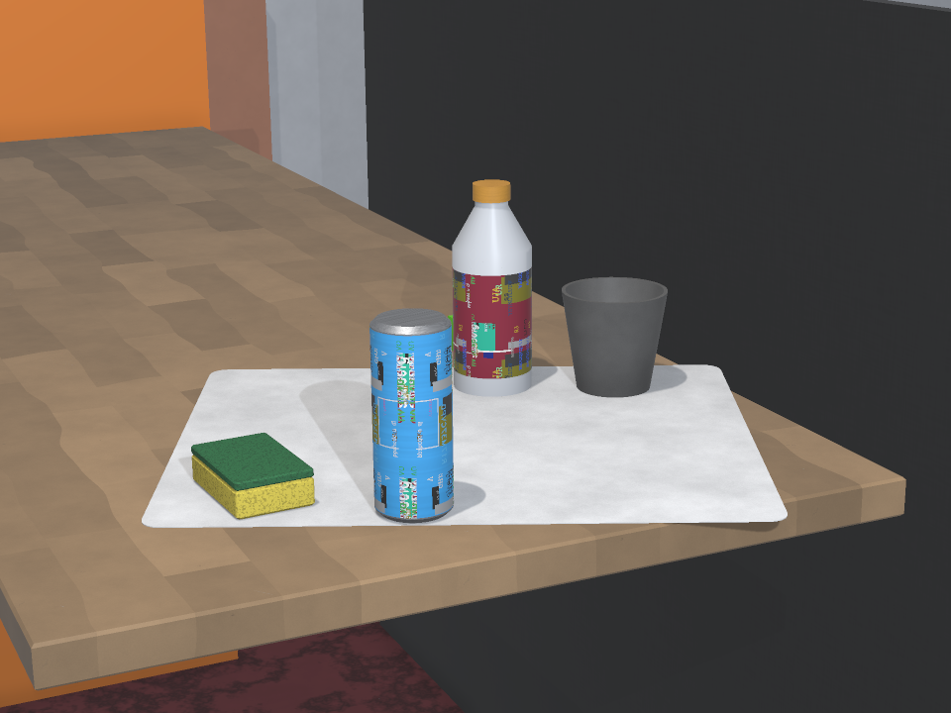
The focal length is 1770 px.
1. The cup at column 613, row 333 is how far from the camera? I need it in feet. Tell me briefly.
The depth is 4.6 ft.
2. please estimate depth for the can at column 412, row 414
I need it in feet. Tell me briefly.
About 3.7 ft.
3. So how far away from us is the bottle at column 491, row 297 in this picture? I need it in feet. Tell me briefly.
Around 4.6 ft.
4. From the camera, how far is point column 11, row 562? I need it in feet. Tell me briefly.
Its depth is about 3.6 ft.
5. Hey, which is nearer the camera, point column 734, row 349 or the sponge at column 253, row 475? Tell me briefly.
Should be the sponge at column 253, row 475.
